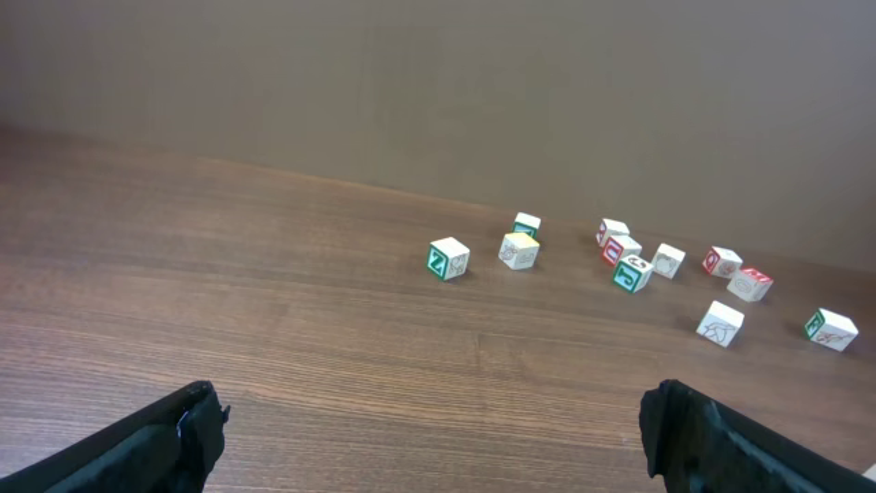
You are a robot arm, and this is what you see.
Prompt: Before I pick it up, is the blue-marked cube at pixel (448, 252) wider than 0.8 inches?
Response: Yes

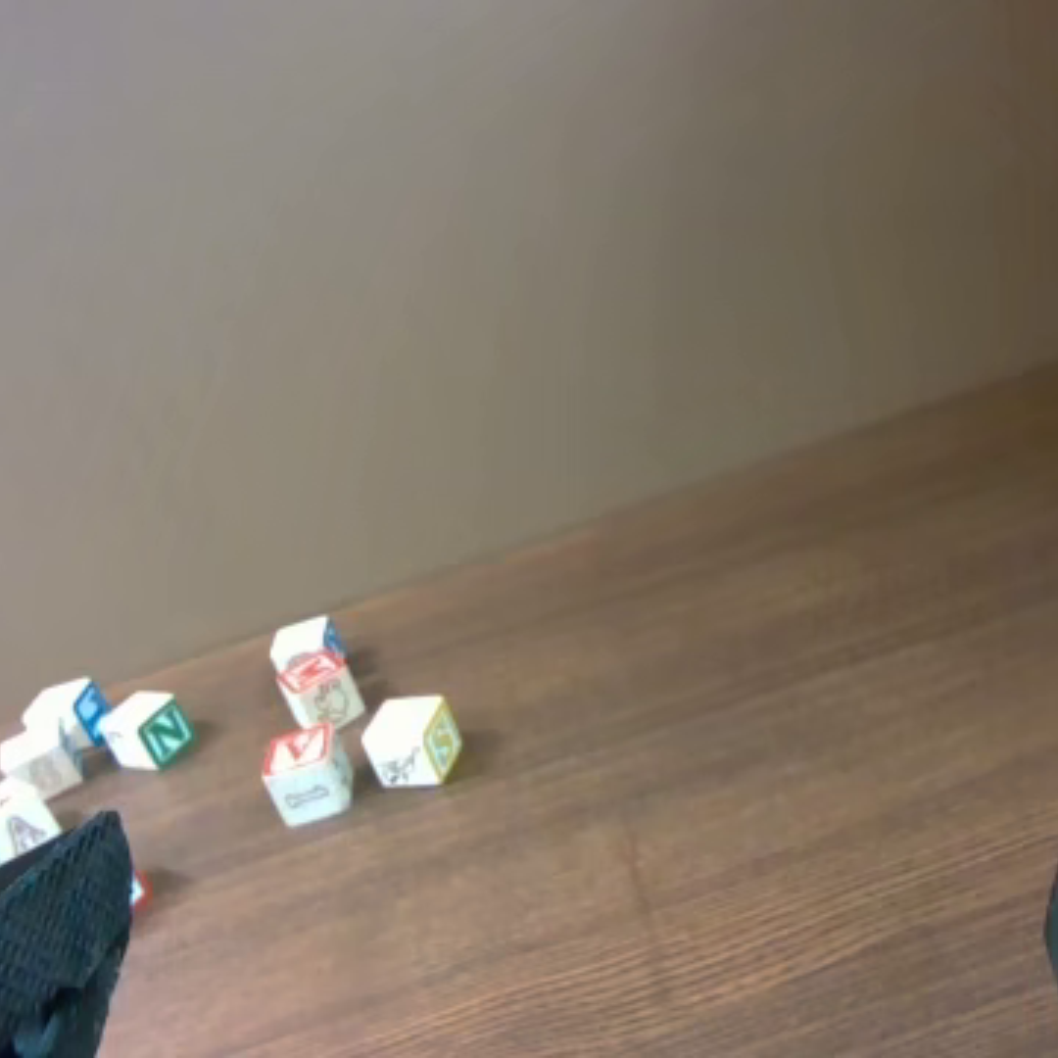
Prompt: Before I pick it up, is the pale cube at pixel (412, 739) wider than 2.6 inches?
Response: No

